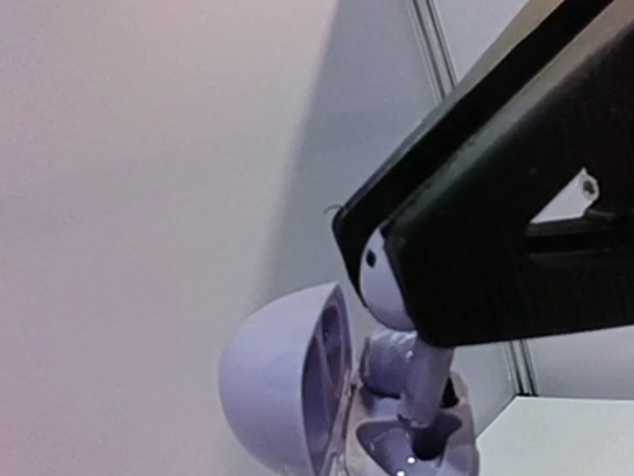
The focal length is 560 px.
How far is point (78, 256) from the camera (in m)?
0.438
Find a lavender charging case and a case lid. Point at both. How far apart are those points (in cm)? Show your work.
Lavender charging case: at (312, 414), depth ≈ 7.9 cm
Case lid: at (285, 363), depth ≈ 7.9 cm
Offset across the image ≈ 0.9 cm
Depth offset = 7.9 - 7.9 = 0.0 cm
Straight-line distance = sqrt(offset across the image^2 + depth offset^2) = sqrt(0.9^2 + 0.0^2) = 0.9 cm
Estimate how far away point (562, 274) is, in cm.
6.5
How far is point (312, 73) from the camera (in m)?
0.681
